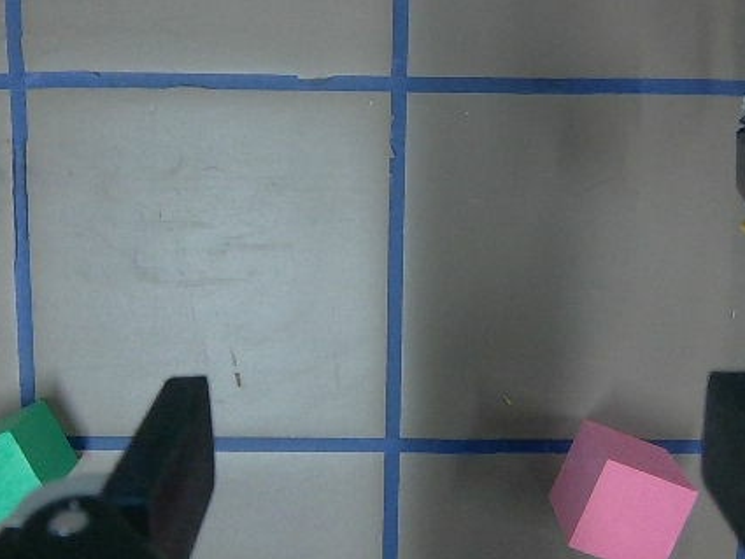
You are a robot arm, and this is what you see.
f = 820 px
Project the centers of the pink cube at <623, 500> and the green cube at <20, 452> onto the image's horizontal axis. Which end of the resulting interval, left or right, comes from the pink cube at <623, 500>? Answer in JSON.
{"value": "right"}
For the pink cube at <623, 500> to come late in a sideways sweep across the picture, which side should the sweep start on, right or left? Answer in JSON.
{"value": "left"}
